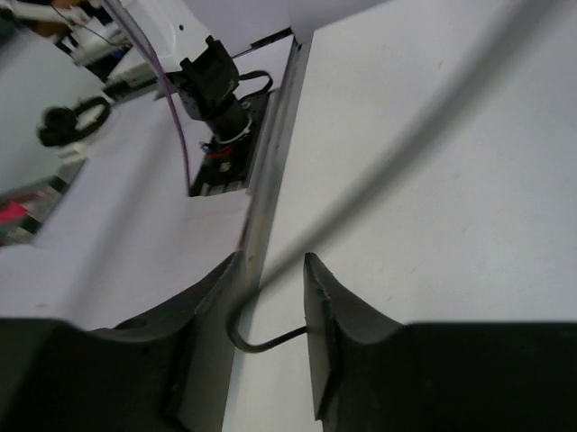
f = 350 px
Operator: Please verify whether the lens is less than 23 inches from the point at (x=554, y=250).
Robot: Yes.
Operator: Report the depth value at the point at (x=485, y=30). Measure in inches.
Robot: 18.2
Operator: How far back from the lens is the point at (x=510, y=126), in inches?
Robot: 13.9
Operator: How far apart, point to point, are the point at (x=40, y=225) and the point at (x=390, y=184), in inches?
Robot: 28.0
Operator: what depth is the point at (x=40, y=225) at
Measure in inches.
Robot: 28.3
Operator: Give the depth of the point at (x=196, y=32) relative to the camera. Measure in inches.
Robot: 17.1
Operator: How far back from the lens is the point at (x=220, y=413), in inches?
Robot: 3.7
